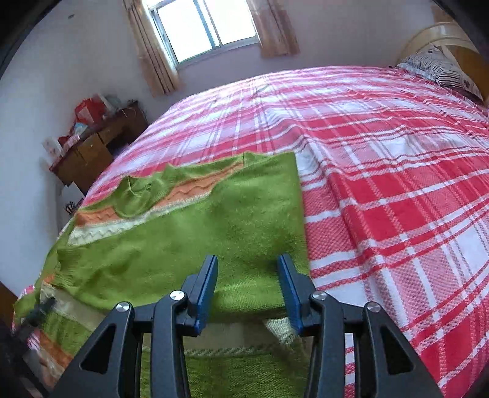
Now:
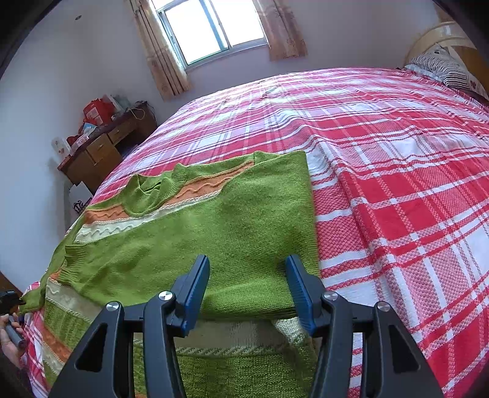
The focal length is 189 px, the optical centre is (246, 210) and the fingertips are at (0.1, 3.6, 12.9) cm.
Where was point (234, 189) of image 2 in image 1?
[224, 191]
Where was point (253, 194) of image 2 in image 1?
[243, 196]
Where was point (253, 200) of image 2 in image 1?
[242, 202]
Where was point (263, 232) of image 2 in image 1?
[253, 234]
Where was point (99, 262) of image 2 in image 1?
[92, 266]
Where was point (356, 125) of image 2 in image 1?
[346, 124]
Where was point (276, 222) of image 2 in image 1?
[266, 224]
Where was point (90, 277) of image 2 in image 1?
[84, 280]
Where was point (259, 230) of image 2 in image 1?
[249, 232]
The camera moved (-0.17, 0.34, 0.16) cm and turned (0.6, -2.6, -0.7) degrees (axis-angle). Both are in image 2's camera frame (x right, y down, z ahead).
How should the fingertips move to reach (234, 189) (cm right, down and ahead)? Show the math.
Match in image 1: (224, 191)
Lens distortion: small
Corrected for the turn = (224, 191) rotated by (-0.6, 2.6, 0.7) degrees = (233, 193)
Disparity in y = 193 - 189 = 4 px, too small to triangulate
Depth ≈ 18.2 cm
Right of the camera = (x - centre x) · depth / focal length = (234 - 246) · 18.2 / 189 = -1.2 cm
Down from the camera = (y - centre y) · depth / focal length = (189 - 210) · 18.2 / 189 = -2.0 cm
Offset = (right, down, depth) - fingertips = (-1.2, -2.0, 18.2) - (0.1, 3.6, 12.9) = (-1.3, -5.6, 5.3) cm
Would the fingertips close on that exact spot? no
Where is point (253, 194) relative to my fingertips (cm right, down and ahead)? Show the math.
Match in image 1: (243, 196)
Lens distortion: small
Corrected for the turn = (243, 196) rotated by (-0.6, 2.6, 0.7) degrees = (252, 198)
Disparity in y = 198 - 194 = 4 px, too small to triangulate
Depth ≈ 16.4 cm
Right of the camera = (x - centre x) · depth / focal length = (253 - 246) · 16.4 / 189 = 0.6 cm
Down from the camera = (y - centre y) · depth / focal length = (194 - 210) · 16.4 / 189 = -1.4 cm
Offset = (right, down, depth) - fingertips = (0.6, -1.4, 16.4) - (0.1, 3.6, 12.9) = (0.5, -5.0, 3.5) cm
Would the fingertips close on that exact spot? no
